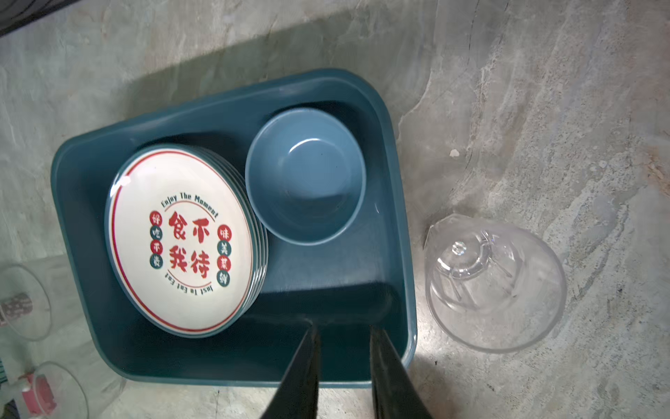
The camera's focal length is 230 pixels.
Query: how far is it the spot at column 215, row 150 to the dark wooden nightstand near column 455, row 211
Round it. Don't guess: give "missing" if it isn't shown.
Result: missing
Query: The spot at column 180, row 165: less than 200 millimetres from camera?
Result: nope
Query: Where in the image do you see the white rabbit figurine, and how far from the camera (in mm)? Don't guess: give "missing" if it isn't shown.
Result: missing
